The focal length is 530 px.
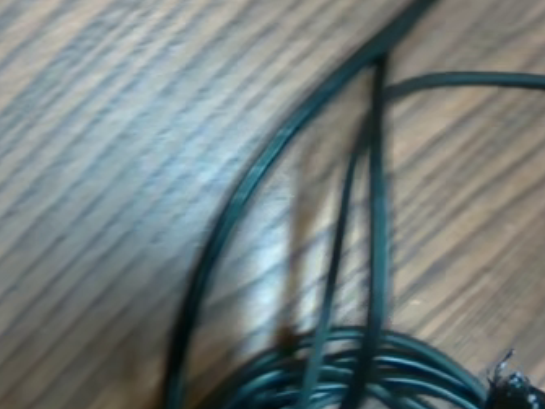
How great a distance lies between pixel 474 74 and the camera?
18.1 cm

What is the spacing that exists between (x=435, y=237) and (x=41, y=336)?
12.2 centimetres

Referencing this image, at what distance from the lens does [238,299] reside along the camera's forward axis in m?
0.156

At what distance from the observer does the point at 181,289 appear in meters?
0.153

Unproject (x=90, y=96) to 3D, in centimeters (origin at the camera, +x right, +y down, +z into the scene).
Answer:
(-5.5, -3.2, 15.6)

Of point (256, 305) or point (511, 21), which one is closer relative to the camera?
point (256, 305)

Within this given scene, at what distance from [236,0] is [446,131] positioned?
0.080 meters

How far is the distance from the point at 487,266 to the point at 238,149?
87mm

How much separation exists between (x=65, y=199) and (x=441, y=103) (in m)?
0.122

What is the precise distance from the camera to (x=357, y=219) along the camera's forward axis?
0.166m

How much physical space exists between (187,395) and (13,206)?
74 millimetres

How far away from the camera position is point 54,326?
0.146 m

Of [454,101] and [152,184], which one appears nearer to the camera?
[152,184]

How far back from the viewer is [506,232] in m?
0.175

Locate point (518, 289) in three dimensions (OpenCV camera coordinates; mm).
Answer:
(78, 27, 173)

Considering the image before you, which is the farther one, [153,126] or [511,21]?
[511,21]

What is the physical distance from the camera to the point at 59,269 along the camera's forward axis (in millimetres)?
148

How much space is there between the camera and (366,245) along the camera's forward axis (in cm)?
16.6

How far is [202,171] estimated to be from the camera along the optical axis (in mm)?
159

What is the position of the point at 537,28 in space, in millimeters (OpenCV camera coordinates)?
(91, -60, 188)

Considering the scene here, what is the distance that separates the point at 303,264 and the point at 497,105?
0.085 m
